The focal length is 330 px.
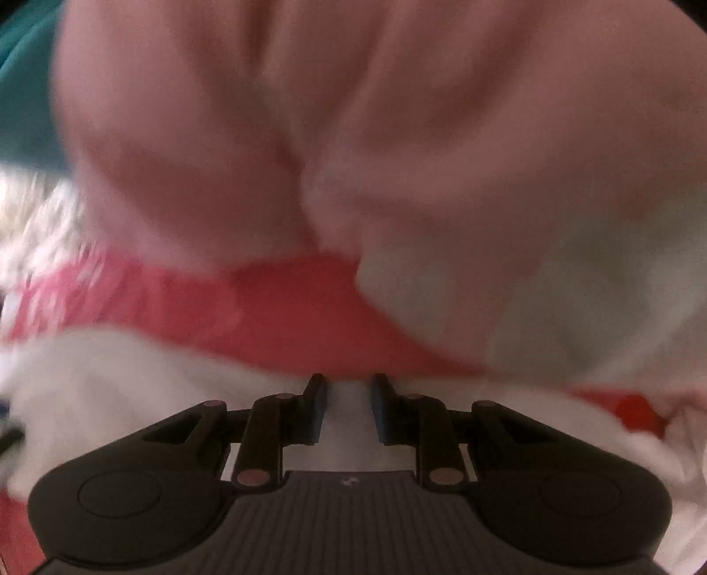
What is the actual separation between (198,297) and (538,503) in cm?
18.4

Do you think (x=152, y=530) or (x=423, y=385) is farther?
(x=423, y=385)

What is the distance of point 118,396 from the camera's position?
145mm

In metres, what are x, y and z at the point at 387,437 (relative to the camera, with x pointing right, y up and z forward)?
(0.011, -0.041, 0.093)

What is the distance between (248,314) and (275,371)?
0.037m

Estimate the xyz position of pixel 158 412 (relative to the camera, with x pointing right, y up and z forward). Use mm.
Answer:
(-94, -54, 135)

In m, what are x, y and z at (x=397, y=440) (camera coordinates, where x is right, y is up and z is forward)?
(0.014, -0.042, 0.093)

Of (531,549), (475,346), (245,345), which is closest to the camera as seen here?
(531,549)

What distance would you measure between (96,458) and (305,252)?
138mm

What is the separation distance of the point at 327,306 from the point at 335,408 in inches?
1.96

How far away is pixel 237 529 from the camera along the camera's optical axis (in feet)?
0.137

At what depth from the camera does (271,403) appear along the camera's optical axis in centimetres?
9.0

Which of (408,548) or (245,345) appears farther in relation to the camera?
(245,345)

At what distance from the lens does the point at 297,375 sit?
0.472ft

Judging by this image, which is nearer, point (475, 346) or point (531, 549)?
point (531, 549)

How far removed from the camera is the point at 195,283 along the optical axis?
180 millimetres

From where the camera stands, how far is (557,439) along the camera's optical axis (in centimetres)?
6.1

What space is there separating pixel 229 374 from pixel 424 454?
4.30 inches

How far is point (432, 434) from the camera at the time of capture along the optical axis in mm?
72

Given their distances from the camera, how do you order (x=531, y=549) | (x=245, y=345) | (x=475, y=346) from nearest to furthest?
1. (x=531, y=549)
2. (x=475, y=346)
3. (x=245, y=345)

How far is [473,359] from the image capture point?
0.131 metres

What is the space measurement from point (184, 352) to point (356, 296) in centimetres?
9.7

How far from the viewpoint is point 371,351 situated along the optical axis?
14.4cm
